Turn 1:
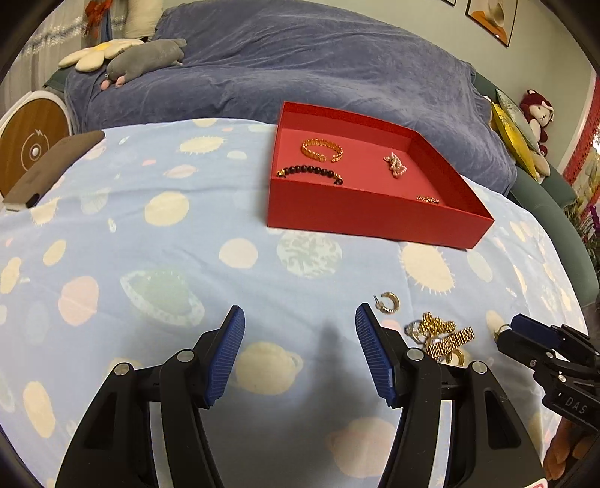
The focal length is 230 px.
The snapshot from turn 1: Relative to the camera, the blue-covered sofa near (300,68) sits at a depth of 82.7 centimetres.
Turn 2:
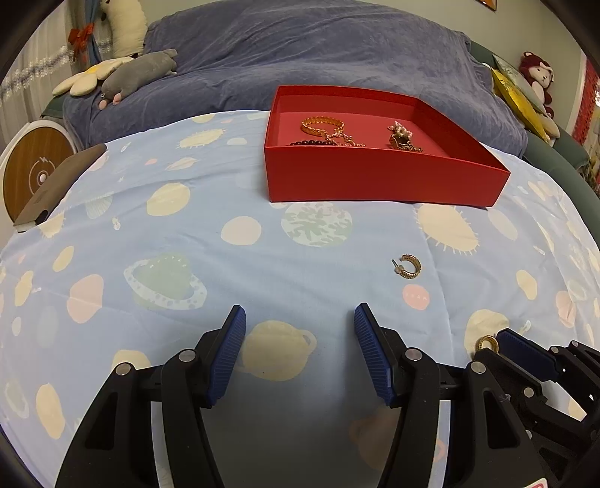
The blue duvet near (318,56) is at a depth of 79.0 centimetres.
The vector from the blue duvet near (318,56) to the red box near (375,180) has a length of 104.7 centimetres.
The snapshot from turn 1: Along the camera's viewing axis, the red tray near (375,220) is 19.3 centimetres out.
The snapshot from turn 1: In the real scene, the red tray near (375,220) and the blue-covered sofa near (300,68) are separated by 104.0 centimetres, point to point.
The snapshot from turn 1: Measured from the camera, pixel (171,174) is 22.2 centimetres away.
